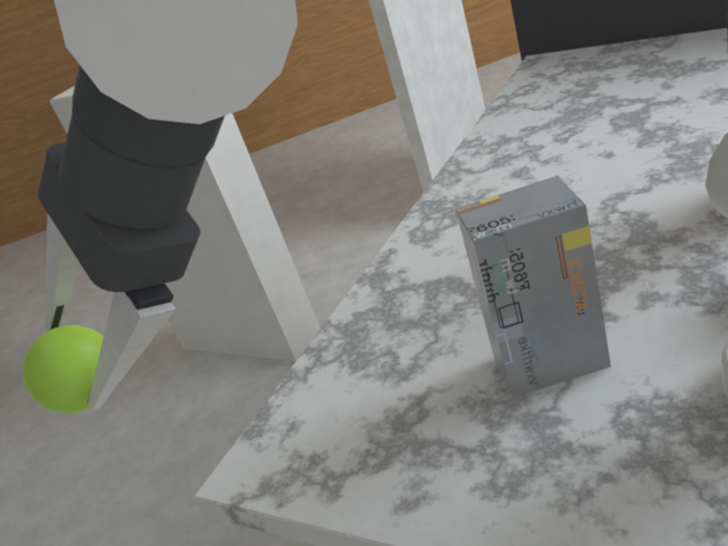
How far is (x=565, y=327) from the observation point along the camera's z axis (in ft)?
2.142

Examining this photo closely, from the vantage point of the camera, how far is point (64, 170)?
1.167ft

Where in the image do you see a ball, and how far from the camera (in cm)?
(63, 368), 44.3 cm

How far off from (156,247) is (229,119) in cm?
134.8

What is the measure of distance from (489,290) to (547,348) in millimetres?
90

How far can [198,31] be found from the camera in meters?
0.281

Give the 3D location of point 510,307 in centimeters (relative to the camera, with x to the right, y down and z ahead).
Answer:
(12.8, 3.0, 63.5)

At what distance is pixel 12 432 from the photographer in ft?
6.583

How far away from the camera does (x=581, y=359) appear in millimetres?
674

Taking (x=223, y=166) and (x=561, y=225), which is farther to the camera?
(x=223, y=166)

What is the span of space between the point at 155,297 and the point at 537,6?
4.124 feet

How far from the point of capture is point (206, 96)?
0.293 meters

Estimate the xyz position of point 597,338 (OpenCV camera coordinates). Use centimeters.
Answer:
(21.4, 6.0, 66.4)

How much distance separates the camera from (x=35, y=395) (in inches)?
17.72

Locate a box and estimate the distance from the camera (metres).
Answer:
(537, 284), 0.626 metres

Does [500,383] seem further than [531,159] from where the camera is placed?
No

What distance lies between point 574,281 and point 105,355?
0.396 m

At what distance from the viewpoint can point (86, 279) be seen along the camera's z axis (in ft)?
8.919

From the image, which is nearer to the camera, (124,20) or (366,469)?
(124,20)
